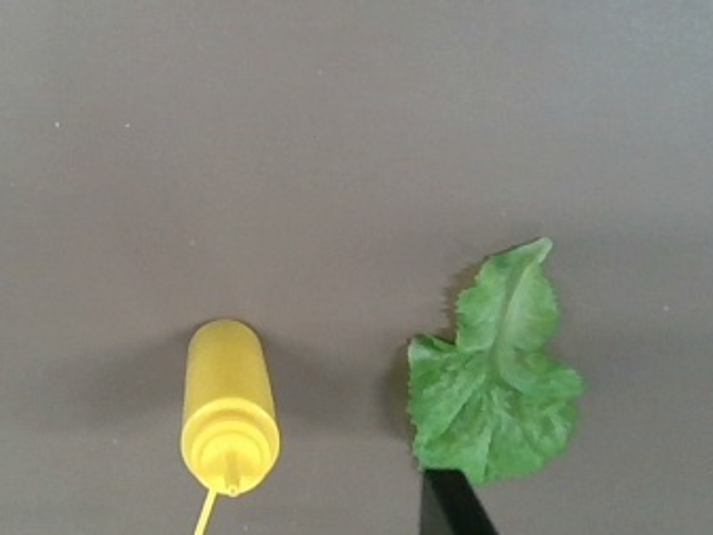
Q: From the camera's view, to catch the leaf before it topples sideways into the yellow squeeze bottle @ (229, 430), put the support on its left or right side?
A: Left.
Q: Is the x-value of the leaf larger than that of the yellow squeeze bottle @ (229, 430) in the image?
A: Yes.
